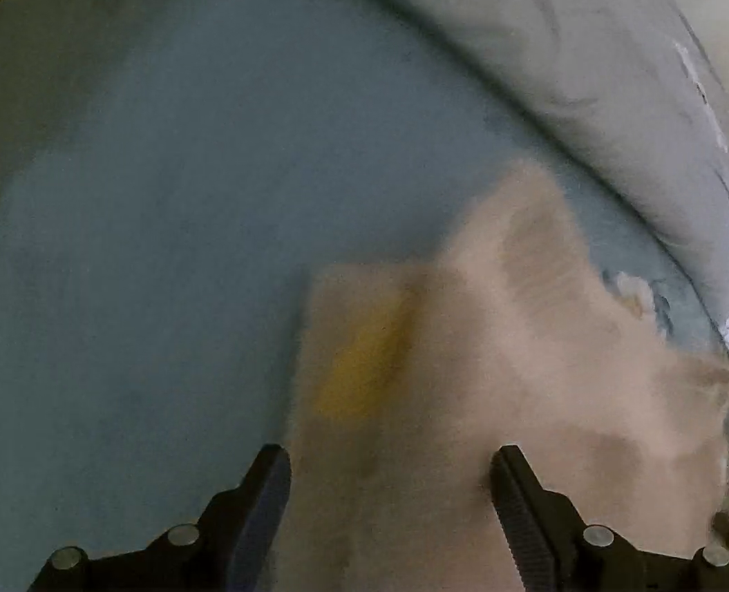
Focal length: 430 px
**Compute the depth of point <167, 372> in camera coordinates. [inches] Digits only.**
4.8

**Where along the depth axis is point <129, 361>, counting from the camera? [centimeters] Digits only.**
11.7

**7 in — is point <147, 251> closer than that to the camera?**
Yes.

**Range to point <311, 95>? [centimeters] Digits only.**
16.4

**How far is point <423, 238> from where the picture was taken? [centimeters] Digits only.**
18.0

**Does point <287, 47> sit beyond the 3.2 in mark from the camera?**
Yes.

